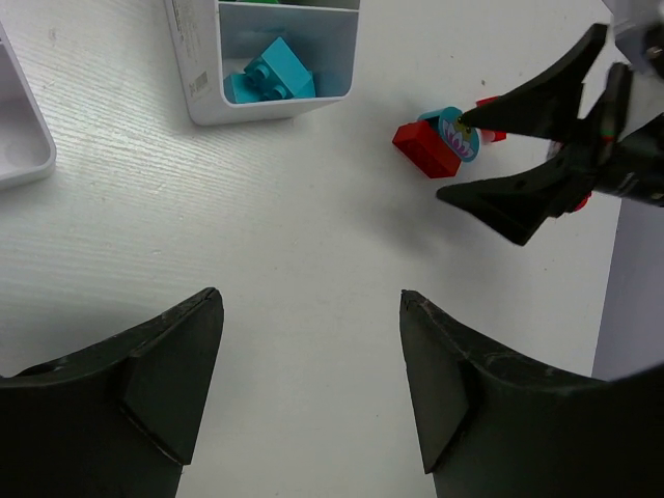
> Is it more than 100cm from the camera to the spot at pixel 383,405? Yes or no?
No
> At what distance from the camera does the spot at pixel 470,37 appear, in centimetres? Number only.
43.7
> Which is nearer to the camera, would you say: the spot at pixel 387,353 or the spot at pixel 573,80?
spot at pixel 573,80
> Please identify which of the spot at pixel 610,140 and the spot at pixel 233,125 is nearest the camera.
spot at pixel 610,140
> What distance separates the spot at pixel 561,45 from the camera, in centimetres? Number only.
53.2
